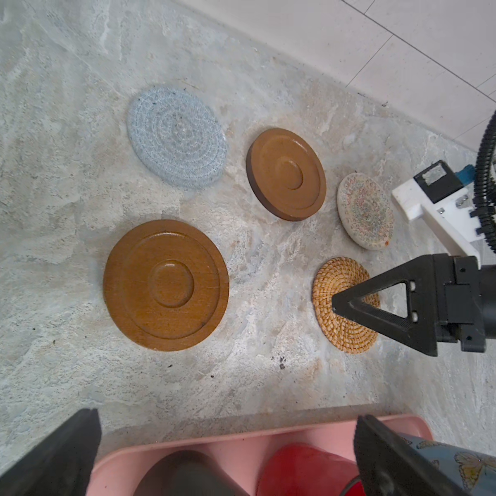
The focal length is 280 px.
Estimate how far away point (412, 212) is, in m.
0.250
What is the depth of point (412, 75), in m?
0.465
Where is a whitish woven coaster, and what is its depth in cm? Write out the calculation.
Pixel: (364, 210)
Endpoints: (359, 173), (371, 250)
Size in pixels = √((371 - 359)² + (250 - 173)²) = 78 px
True size ≈ 10.8 cm
Distance = focal length × true size / size in pixels = 280 × 10.8 / 78 = 38.8 cm
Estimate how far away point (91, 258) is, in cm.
23.3
